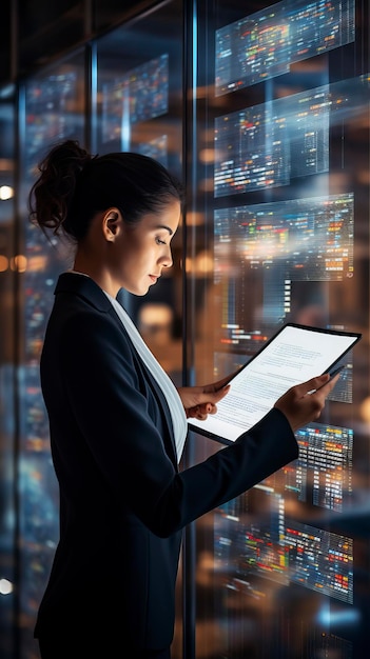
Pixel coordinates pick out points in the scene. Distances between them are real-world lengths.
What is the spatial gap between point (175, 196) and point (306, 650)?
1.16 metres

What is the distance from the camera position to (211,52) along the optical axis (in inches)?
85.7

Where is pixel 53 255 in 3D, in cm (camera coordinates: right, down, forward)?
(-55, -31, 321)

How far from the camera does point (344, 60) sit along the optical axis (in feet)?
5.61

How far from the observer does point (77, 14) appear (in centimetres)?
289

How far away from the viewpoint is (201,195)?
221 centimetres

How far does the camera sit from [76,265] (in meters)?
1.33

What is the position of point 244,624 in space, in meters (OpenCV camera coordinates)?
(0.16, 0.78, 2.06)

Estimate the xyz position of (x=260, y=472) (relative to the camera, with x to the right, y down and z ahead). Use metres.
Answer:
(0.11, 0.21, 1.14)

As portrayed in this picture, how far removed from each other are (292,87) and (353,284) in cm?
53

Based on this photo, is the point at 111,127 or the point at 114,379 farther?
the point at 111,127

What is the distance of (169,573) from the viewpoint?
1.28m

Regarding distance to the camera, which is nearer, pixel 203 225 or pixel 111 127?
pixel 203 225

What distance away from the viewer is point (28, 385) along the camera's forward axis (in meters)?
3.39

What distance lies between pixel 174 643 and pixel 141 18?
1.95m

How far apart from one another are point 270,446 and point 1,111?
2820mm

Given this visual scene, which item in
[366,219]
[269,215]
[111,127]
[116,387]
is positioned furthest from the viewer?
[111,127]

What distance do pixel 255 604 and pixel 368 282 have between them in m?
0.92

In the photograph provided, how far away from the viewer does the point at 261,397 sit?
1436mm

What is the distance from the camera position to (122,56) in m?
2.64

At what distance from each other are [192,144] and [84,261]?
1029 mm

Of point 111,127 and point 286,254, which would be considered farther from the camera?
point 111,127

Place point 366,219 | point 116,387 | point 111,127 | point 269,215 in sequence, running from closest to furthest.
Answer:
1. point 116,387
2. point 366,219
3. point 269,215
4. point 111,127
